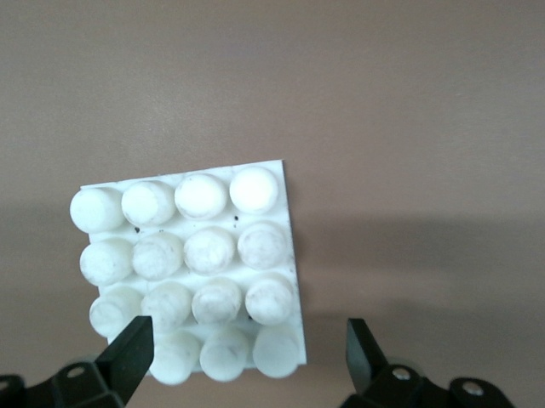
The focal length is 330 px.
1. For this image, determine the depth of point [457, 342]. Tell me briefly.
The range from the camera to point [457, 342] is 0.201 m.
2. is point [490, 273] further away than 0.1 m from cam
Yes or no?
yes
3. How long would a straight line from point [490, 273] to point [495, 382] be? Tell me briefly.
The actual distance between point [490, 273] and point [495, 382] is close to 0.068 m.
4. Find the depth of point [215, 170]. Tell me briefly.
From where the picture was taken, point [215, 170] is about 0.203 m away.
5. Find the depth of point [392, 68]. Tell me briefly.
The estimated depth of point [392, 68] from the camera is 0.192 m.
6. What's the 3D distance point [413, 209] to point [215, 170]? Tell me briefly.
Between point [413, 209] and point [215, 170], the distance is 0.122 m.
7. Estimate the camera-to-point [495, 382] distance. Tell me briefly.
Measured from the camera, point [495, 382] is 0.201 m away.
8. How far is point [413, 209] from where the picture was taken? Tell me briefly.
In camera coordinates, point [413, 209] has a depth of 0.197 m.
